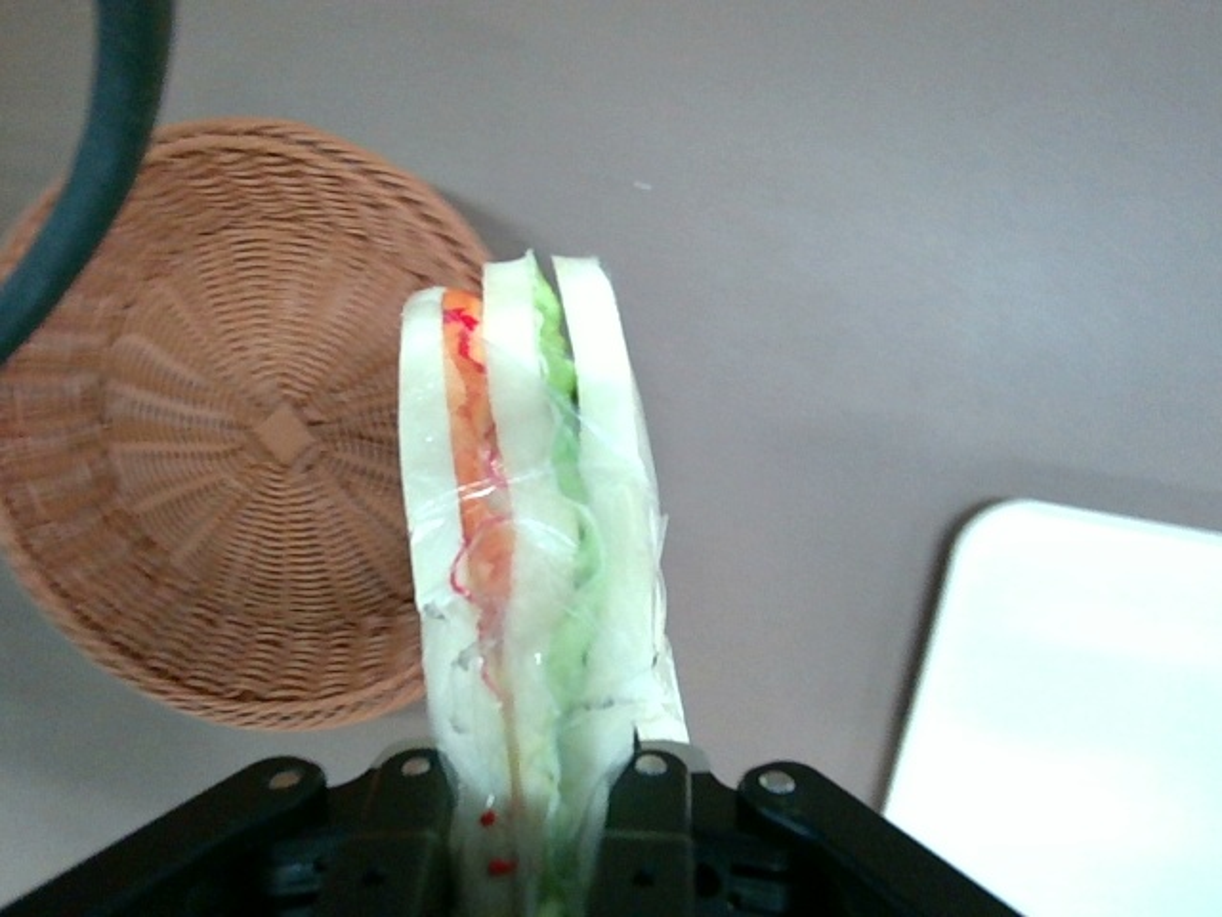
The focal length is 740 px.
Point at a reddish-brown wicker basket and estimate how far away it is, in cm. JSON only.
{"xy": [201, 514], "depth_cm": 40.2}
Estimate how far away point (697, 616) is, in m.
0.404
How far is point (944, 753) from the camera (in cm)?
40.1
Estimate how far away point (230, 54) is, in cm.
37.6
